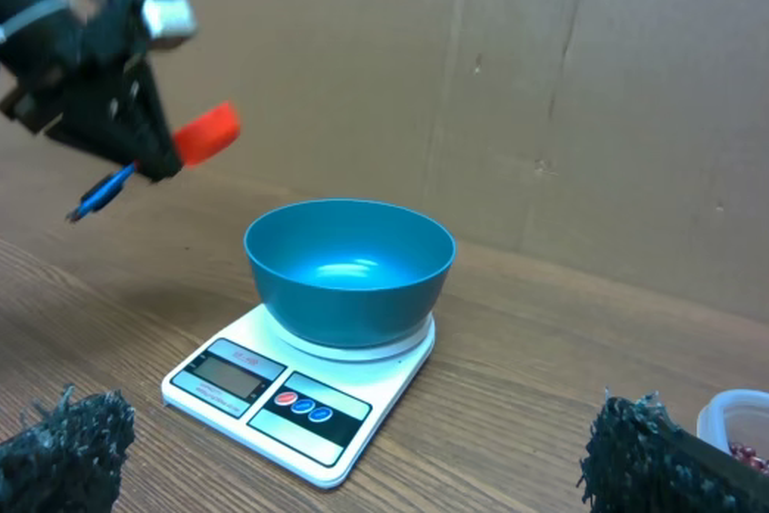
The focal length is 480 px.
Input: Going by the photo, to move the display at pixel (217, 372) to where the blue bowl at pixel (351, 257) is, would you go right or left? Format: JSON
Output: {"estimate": "right"}
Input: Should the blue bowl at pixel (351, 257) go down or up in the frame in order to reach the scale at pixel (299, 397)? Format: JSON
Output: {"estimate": "down"}
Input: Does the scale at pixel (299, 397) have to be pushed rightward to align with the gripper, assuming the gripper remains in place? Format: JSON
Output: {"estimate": true}
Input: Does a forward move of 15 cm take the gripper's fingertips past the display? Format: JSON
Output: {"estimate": false}
